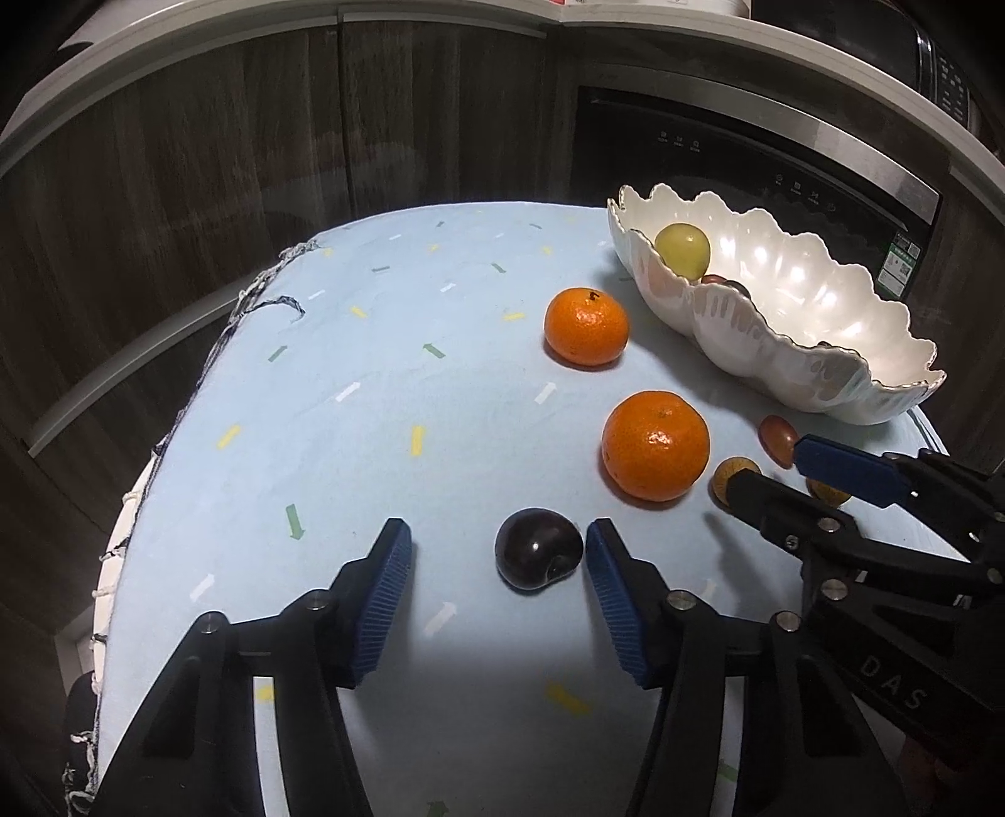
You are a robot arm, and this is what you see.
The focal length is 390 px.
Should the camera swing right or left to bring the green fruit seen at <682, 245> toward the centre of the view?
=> Right.
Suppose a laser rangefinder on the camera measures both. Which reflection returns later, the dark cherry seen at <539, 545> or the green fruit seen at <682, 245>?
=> The green fruit.
